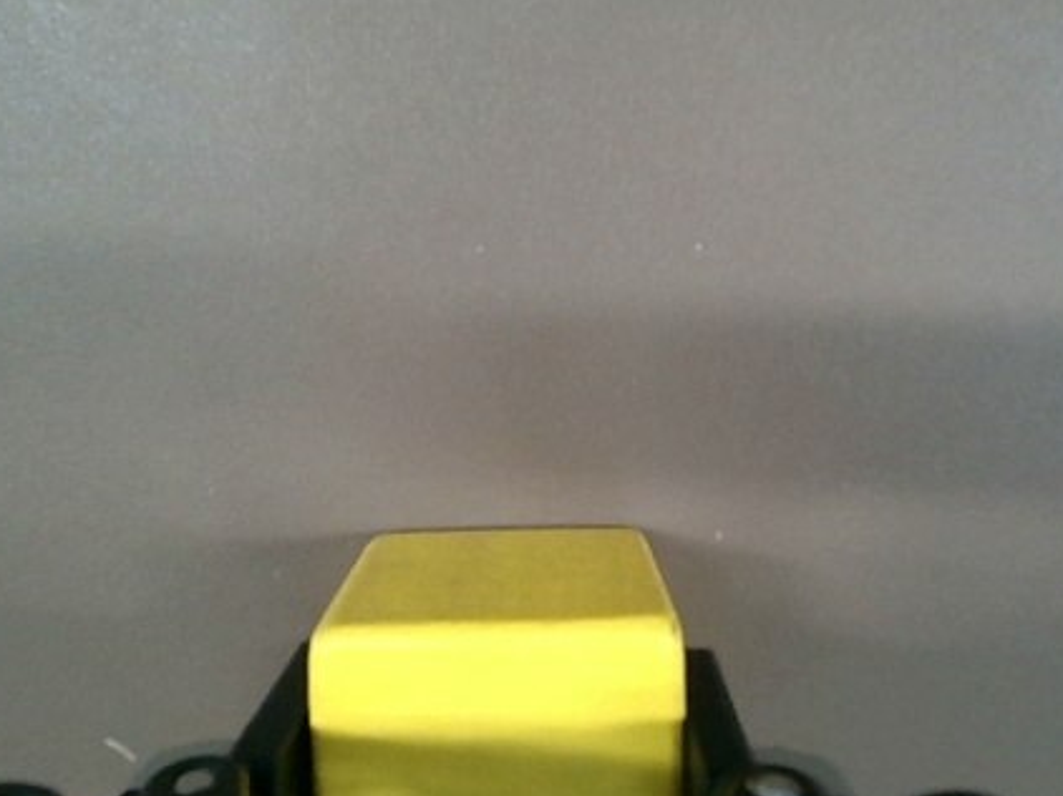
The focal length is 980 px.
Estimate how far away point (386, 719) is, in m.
0.13
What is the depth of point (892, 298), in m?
0.17
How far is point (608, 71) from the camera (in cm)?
16.4
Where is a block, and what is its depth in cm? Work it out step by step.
Location: (497, 671)
Edge pixels: (313, 738), (681, 738)
Size in pixels = 681 - 313 = 368 px
Real size ≈ 4.8 cm
Distance = focal length · real size / size in pixels = 980 · 4.8 / 368 = 12.8 cm
